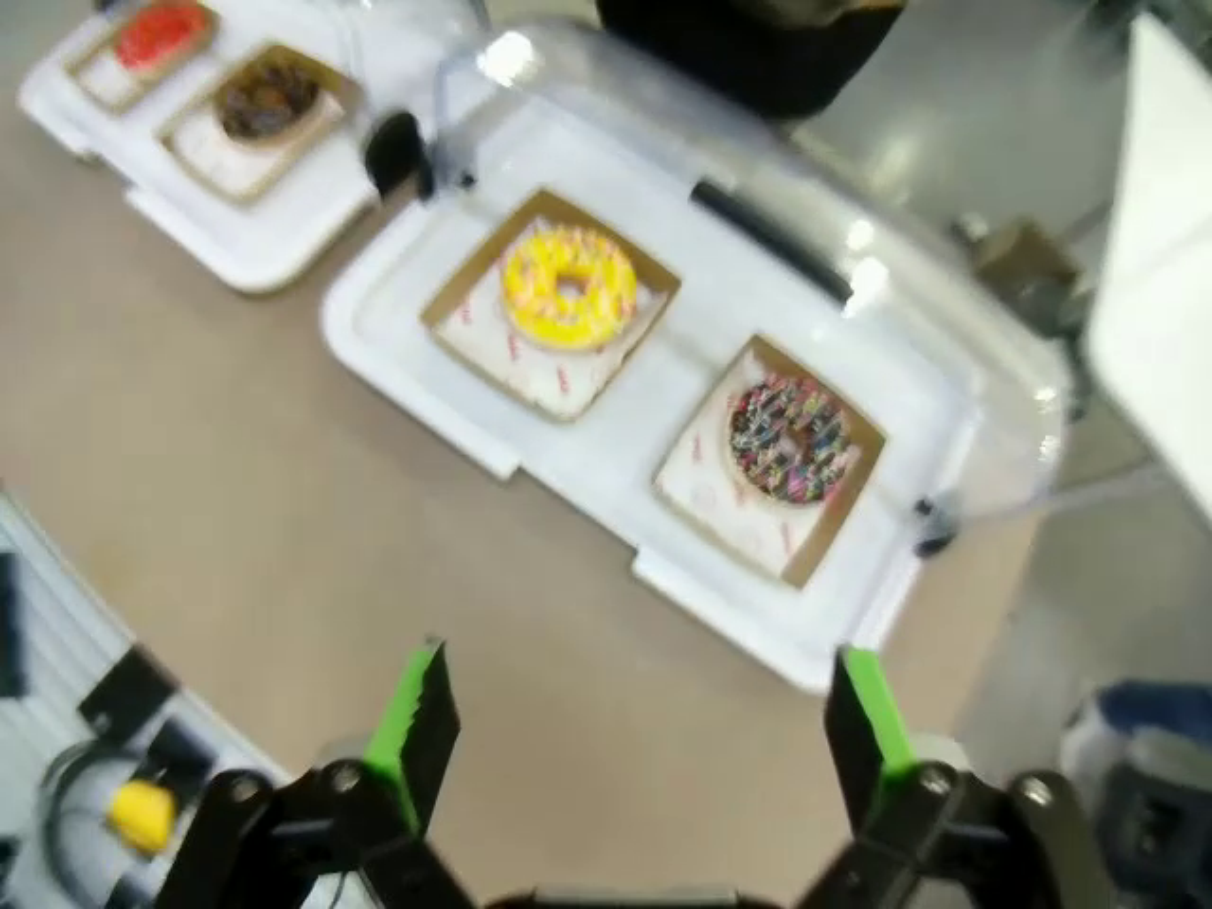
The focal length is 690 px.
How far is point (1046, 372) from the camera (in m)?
0.381
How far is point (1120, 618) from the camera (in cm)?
155.5
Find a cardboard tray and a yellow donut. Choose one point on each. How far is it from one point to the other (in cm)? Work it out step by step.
Cardboard tray: pixel (864, 434), depth ~ 48.4 cm
Yellow donut: pixel (565, 279), depth ~ 47.1 cm
Offset in the image plane ~ 24.5 cm
Depth offset = 48.4 - 47.1 = 1.3 cm
Distance = sqrt(offset in the image plane**2 + depth offset**2) = sqrt(24.5**2 + 1.3**2) = 24.5 cm
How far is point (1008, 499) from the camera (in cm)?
52.9
